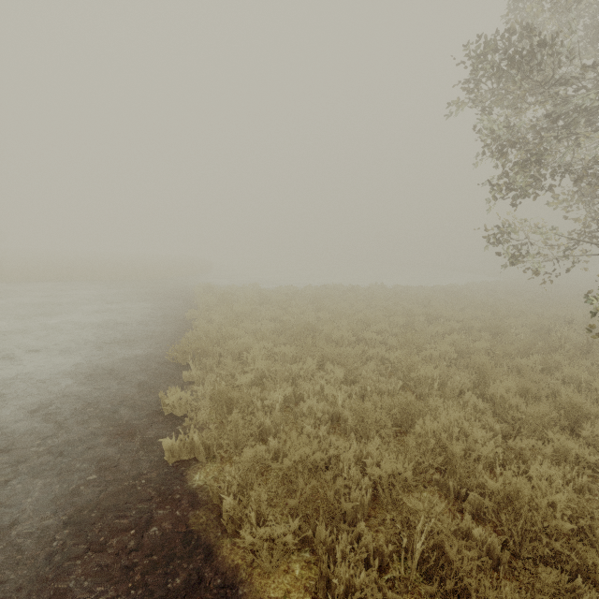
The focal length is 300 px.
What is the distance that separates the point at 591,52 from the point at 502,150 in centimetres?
450

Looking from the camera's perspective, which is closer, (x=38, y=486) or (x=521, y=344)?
(x=38, y=486)

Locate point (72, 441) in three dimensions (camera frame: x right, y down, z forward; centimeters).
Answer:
(-329, 205, 434)

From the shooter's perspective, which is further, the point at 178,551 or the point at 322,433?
the point at 322,433

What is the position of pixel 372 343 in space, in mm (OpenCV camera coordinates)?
(2076, 1229, 8461)

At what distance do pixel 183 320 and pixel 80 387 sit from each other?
544 centimetres

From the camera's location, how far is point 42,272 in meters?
19.7

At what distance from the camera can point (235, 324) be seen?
927 cm

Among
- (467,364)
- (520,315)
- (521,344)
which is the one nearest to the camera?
(467,364)

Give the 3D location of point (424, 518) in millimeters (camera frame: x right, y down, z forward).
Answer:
(1094, 1922, 2623)

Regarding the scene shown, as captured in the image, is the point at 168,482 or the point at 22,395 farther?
the point at 22,395

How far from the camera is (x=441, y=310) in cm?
1272

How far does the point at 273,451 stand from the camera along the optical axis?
389cm

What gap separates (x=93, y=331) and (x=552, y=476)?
1134 cm

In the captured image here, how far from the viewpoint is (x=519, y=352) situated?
8.32 m

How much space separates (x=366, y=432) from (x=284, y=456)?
1.29m

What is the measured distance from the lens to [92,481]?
3.63 metres

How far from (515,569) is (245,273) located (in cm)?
3079

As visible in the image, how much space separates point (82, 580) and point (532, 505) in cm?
416

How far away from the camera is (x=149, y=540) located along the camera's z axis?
2938 mm

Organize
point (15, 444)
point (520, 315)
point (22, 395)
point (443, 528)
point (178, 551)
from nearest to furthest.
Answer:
1. point (443, 528)
2. point (178, 551)
3. point (15, 444)
4. point (22, 395)
5. point (520, 315)

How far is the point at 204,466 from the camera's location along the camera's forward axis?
3926mm
